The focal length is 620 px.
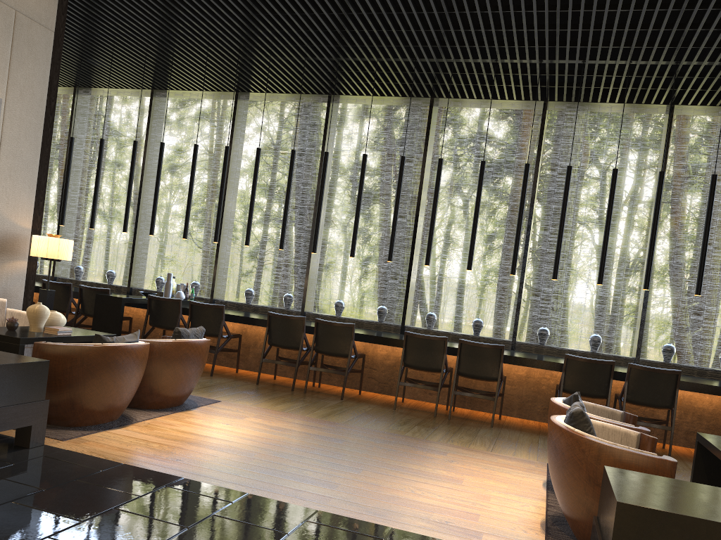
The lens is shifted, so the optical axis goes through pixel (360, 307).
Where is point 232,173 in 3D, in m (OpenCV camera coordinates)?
(-1.95, -2.04, 9.52)

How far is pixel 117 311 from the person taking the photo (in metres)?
7.22

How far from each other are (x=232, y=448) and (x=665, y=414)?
15.3ft

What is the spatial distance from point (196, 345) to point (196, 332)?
0.60 ft

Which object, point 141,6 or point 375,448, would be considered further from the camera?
point 141,6

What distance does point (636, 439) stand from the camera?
3591 millimetres

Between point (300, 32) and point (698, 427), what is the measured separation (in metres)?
6.01

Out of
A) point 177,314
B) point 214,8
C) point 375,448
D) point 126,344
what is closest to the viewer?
point 126,344

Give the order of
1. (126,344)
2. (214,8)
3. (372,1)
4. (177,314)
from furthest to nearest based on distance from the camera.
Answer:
1. (177,314)
2. (214,8)
3. (372,1)
4. (126,344)

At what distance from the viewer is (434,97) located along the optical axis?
8476 mm

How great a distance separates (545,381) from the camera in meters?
6.86

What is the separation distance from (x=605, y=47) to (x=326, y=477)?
5693mm

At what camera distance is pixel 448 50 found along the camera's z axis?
7.43 meters

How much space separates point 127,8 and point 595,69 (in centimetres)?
519

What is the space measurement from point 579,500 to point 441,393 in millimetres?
4056

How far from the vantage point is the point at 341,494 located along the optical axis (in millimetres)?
3549

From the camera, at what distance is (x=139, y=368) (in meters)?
4.44

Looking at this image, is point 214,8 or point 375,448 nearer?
point 375,448

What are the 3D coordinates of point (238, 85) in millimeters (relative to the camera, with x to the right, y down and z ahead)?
(-1772, -3216, 9041)

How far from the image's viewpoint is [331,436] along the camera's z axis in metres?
4.94

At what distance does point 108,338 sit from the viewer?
14.0 feet

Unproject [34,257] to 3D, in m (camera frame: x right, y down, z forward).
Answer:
(-3.35, -0.51, 6.41)

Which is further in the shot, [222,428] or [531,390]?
[531,390]
